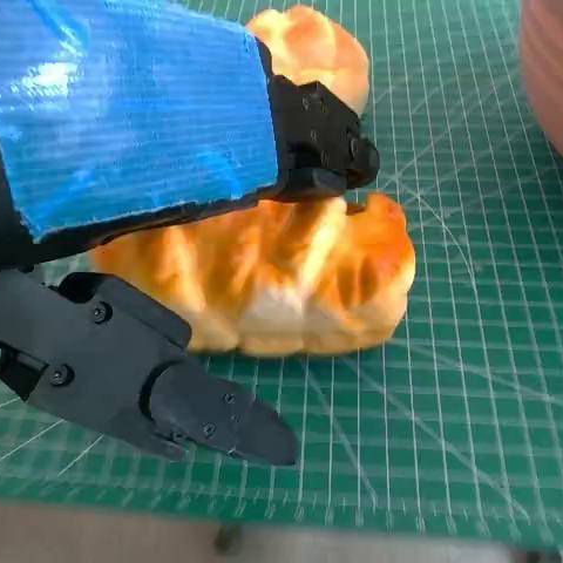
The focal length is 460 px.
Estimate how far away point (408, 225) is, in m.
0.205
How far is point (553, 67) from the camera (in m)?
0.164
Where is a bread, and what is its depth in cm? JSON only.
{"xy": [312, 49], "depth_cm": 20.8}
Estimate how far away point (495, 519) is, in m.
0.143
